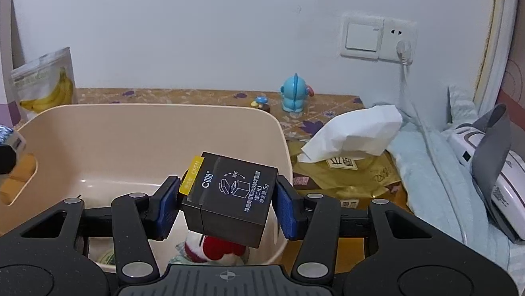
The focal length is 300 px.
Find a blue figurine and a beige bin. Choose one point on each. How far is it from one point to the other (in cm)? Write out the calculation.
Blue figurine: pixel (294, 90), depth ~ 51.5 cm
Beige bin: pixel (95, 151), depth ~ 36.3 cm
Offset in the image plane ~ 30.6 cm
Depth offset = 51.5 - 36.3 = 15.2 cm
Straight-line distance = sqrt(offset in the image plane**2 + depth offset**2) = sqrt(30.6**2 + 15.2**2) = 34.2 cm
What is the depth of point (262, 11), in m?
0.543
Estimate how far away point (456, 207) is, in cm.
29.8
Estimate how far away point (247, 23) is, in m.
0.558
